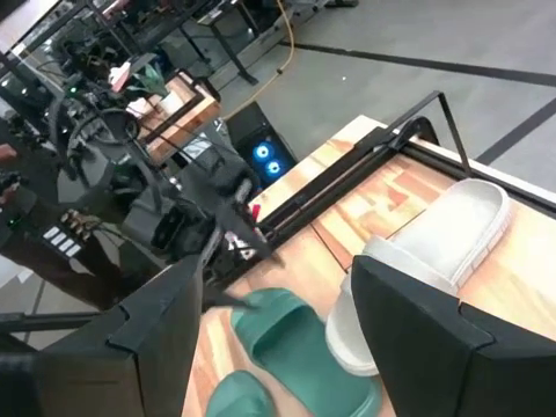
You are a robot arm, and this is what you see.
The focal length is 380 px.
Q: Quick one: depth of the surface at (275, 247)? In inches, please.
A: 26.5 inches.
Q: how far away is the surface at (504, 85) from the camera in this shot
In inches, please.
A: 76.0 inches.
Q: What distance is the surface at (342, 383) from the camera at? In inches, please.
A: 16.9 inches.
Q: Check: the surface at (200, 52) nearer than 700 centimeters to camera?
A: Yep.
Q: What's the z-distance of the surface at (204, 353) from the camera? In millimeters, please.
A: 593 millimeters.
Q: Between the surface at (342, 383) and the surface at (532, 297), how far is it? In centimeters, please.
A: 20.9 centimeters.
